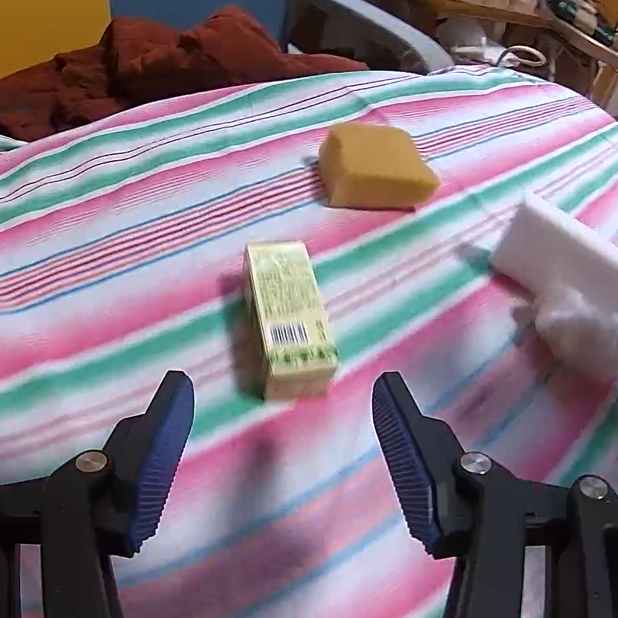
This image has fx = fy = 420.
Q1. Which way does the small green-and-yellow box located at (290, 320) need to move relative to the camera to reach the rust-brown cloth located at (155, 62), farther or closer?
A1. Farther

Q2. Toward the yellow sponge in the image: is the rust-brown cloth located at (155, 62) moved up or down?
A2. Down

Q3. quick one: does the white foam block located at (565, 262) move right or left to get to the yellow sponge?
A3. Left

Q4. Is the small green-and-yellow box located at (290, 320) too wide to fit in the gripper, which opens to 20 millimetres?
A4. Yes

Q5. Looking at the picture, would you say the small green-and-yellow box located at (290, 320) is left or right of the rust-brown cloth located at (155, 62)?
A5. Right

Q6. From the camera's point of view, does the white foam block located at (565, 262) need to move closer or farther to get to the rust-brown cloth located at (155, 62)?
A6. Farther

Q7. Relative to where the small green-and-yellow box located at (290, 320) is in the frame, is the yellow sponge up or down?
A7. Up

